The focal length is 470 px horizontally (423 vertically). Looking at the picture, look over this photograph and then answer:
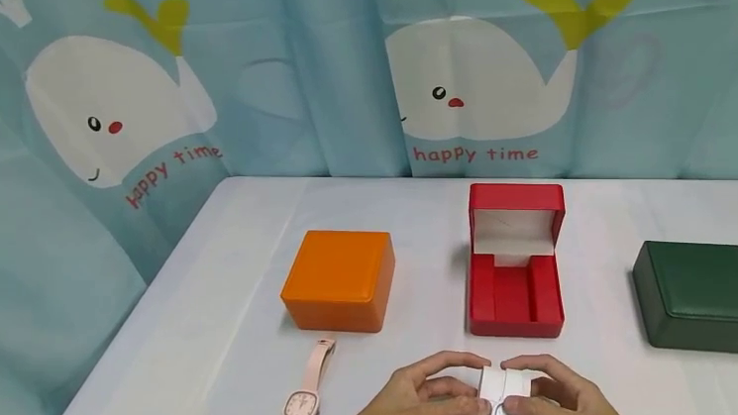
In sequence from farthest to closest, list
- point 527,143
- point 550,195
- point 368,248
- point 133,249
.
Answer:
point 133,249, point 527,143, point 368,248, point 550,195

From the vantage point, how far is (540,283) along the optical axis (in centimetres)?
52.1

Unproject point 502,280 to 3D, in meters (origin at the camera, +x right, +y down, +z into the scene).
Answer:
(0.161, 0.099, 0.559)

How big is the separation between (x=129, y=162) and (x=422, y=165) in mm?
407

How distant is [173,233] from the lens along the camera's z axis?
2.612ft

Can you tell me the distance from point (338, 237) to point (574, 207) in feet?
1.120

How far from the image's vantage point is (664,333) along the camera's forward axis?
0.450m

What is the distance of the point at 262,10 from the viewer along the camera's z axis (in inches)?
21.49

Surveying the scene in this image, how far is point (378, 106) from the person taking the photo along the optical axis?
61.7 centimetres

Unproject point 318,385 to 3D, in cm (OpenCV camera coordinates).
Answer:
(-4.9, 20.1, 50.9)

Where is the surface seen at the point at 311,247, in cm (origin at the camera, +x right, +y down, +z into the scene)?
(-6.5, 5.1, 56.2)

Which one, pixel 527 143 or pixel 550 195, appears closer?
pixel 550 195

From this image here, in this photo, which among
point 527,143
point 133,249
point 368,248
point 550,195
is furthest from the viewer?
point 133,249

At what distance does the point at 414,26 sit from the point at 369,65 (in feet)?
0.274

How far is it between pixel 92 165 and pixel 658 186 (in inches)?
30.12

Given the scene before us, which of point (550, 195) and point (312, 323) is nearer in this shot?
point (550, 195)

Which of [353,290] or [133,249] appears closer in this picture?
[353,290]

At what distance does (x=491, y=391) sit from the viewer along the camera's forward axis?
400mm

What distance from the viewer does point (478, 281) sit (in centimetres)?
53.5

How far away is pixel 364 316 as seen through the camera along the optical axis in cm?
53.0

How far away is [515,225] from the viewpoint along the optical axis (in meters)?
0.550

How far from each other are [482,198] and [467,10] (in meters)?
0.226

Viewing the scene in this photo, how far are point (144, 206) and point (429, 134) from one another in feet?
1.408
